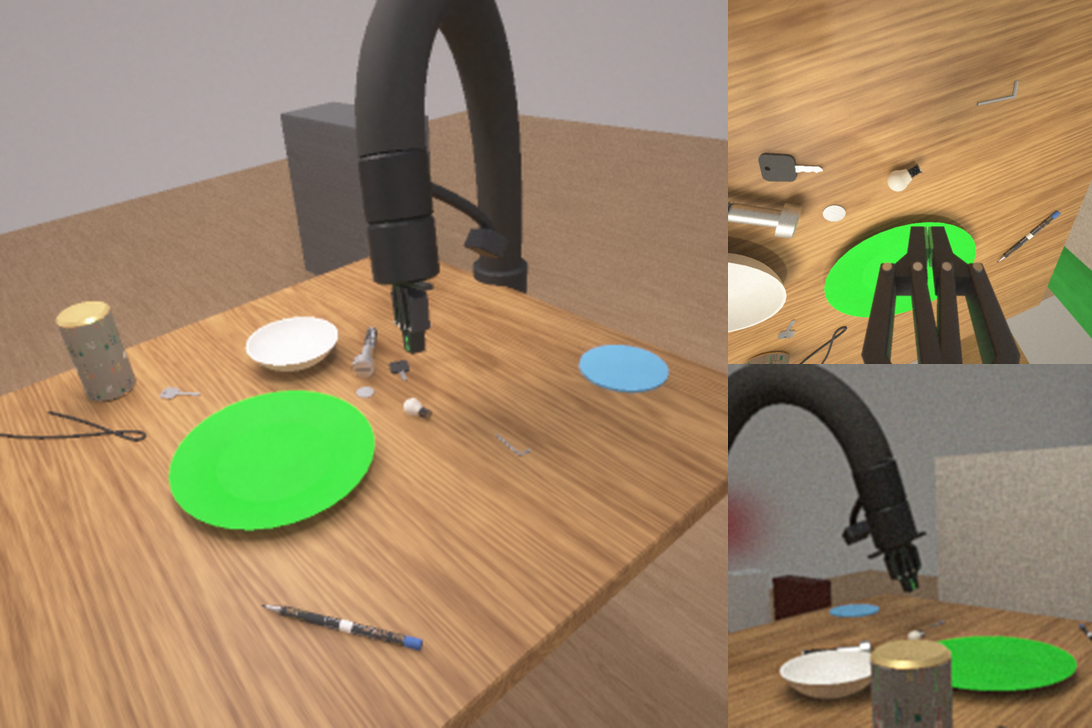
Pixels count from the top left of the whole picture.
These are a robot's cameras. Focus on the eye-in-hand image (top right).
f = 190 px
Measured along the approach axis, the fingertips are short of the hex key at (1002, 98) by 0.106 meters.
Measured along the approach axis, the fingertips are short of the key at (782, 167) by 0.054 meters.
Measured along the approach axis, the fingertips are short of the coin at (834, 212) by 0.066 meters.
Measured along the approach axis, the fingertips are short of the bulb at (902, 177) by 0.069 meters.
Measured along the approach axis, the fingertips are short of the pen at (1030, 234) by 0.152 meters.
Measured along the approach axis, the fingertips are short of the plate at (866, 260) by 0.072 meters.
